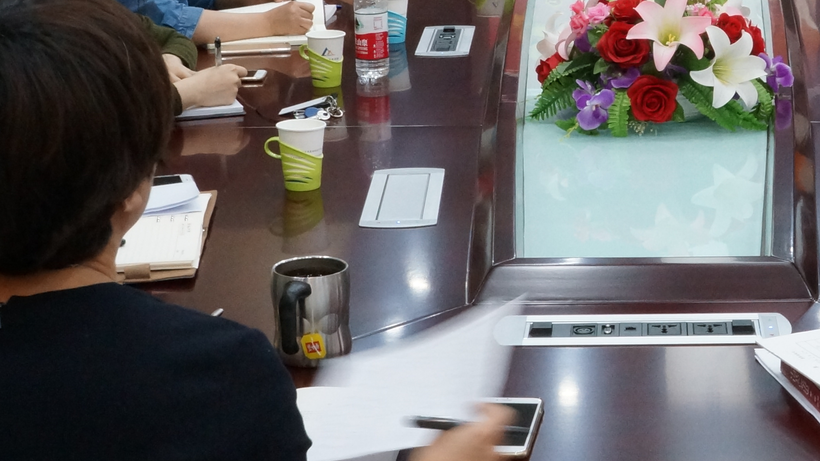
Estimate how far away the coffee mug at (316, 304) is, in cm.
217.8
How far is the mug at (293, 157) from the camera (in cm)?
293.3
